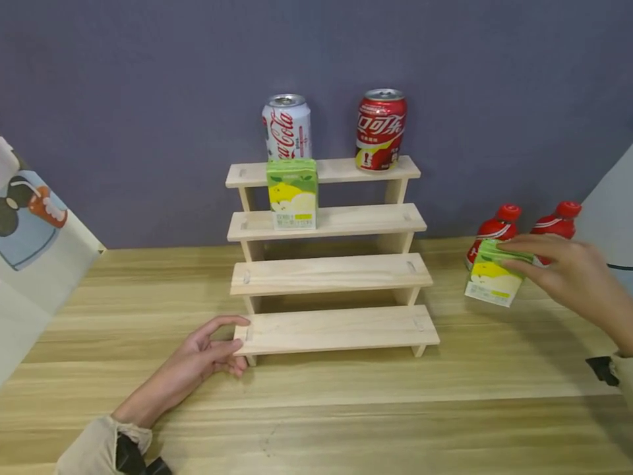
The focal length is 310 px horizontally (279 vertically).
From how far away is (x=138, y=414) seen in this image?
360mm

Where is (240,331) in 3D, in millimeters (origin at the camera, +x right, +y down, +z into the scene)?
(-113, 155, 452)

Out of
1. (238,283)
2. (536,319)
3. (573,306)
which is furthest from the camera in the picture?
(536,319)

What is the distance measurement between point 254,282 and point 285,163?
19.3 centimetres

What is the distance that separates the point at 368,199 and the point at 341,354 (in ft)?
0.991

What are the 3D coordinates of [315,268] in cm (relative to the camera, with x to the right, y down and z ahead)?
(-0.2, 5.3, 47.2)

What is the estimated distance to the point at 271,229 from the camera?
1.517 feet

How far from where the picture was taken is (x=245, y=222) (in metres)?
0.472

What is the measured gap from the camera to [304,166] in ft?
1.298

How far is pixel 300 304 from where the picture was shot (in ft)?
1.813

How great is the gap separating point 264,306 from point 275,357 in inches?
4.41

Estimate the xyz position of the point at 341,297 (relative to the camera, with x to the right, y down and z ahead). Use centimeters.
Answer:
(4.5, 12.2, 56.8)

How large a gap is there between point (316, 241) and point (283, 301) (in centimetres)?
16.2

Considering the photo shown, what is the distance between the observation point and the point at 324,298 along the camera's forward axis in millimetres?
563

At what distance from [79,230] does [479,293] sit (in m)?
0.755

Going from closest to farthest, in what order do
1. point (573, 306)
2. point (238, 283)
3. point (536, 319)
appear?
point (573, 306), point (238, 283), point (536, 319)

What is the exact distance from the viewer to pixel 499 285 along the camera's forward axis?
45.8 centimetres

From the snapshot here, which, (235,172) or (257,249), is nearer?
(235,172)

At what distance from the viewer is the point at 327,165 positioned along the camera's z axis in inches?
19.72

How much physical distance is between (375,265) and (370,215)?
86 mm

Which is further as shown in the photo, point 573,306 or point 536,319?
point 536,319

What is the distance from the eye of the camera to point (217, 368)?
0.453m

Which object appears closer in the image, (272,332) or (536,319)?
(272,332)
